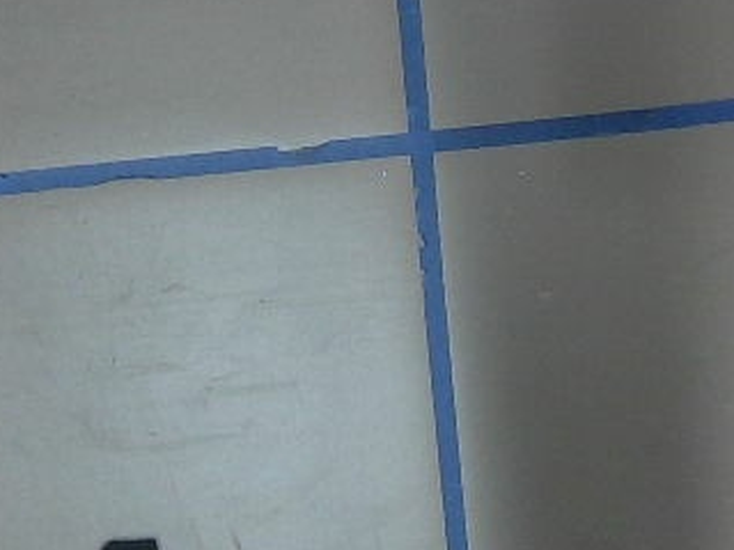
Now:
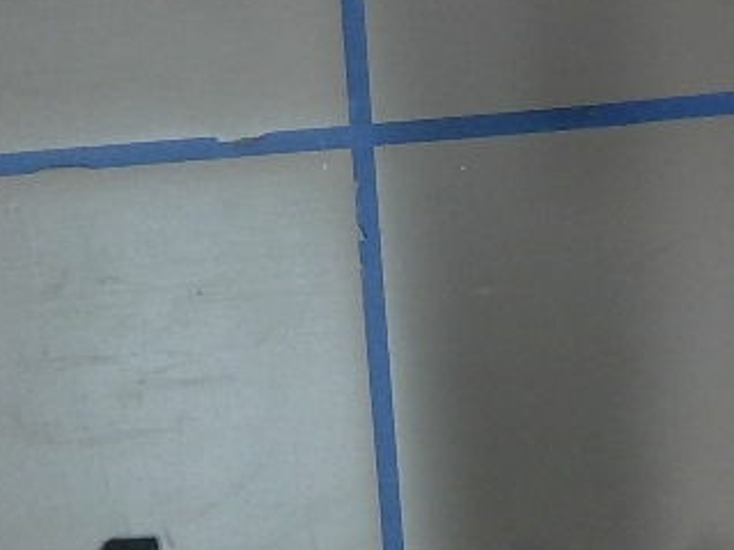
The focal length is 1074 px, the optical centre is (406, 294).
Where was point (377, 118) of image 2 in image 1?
[435, 124]
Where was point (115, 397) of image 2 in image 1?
[182, 404]
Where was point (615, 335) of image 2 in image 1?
[677, 337]
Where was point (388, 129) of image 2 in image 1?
[446, 136]
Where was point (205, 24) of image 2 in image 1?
[266, 35]
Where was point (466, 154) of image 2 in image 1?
[526, 159]
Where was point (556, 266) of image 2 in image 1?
[616, 269]
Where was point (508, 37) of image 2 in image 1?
[565, 42]
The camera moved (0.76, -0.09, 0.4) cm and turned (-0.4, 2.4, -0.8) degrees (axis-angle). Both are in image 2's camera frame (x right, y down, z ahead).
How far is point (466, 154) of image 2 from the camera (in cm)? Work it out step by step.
In image 1: (526, 159)
Lens distortion: small
With the camera's turn undone = (526, 159) rotated by (0.4, -2.4, 0.8) degrees = (483, 153)
Parallax in x = 483 - 466 = 17 px
Pixels from centre = 483 - 406 = 77 px
Depth = (focal length · move right - pixels from centre · move ahead) / parallax = (1074 · 0.76 - 77 · 0.4) / 17 = (816.24 - 30.8) / 17 = 785.44 / 17 = 46.2 cm
